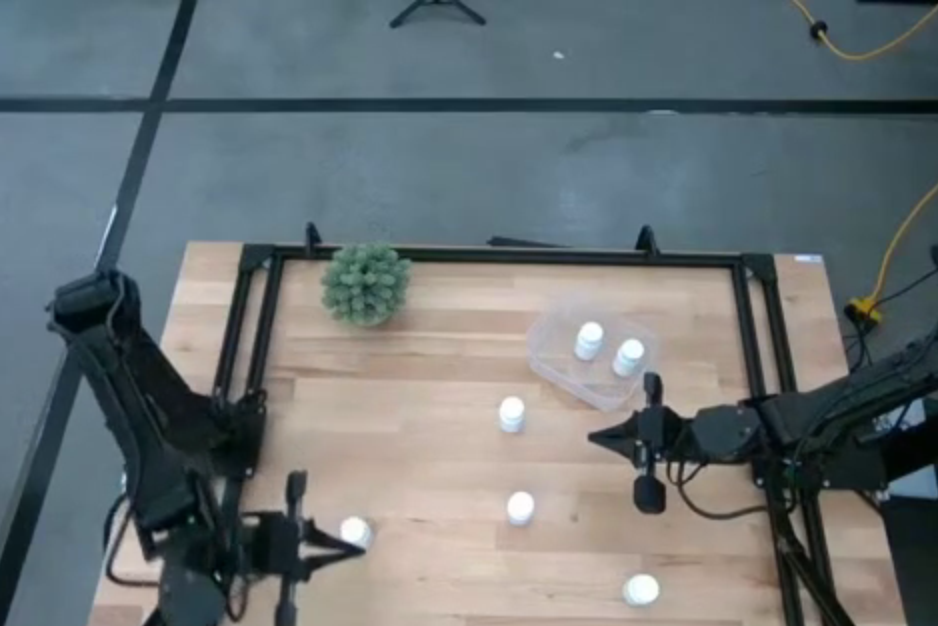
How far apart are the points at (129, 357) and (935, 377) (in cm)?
94.8
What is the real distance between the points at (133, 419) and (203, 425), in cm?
21.4
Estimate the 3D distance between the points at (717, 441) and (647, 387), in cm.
15.0
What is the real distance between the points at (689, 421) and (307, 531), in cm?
50.2
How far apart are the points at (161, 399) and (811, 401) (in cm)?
83.8
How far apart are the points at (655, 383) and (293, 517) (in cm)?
50.1
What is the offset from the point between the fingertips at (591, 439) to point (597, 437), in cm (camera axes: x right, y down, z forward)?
0.7, -0.4, -0.7
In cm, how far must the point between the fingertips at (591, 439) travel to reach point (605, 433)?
2.5
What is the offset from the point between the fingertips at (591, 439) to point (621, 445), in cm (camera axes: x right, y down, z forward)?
3.6, 0.4, -3.4
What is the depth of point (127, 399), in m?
0.677
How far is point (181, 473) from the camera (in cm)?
68.3
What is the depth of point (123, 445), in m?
0.677
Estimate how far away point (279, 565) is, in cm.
67.4
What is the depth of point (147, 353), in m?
0.795
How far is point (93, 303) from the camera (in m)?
0.716
